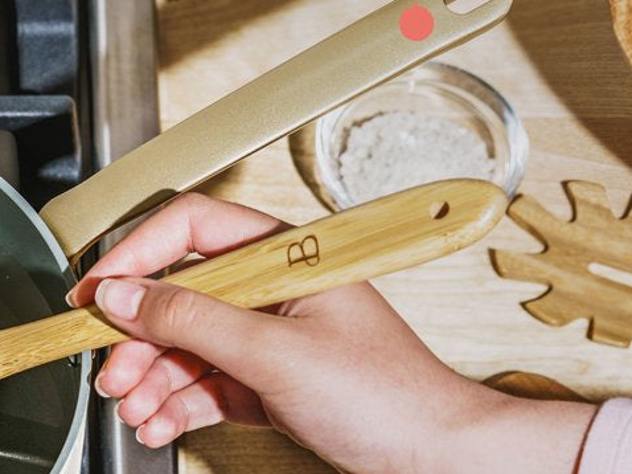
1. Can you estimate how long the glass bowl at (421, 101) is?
8.3 centimetres
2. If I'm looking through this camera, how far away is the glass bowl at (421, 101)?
89.4 centimetres
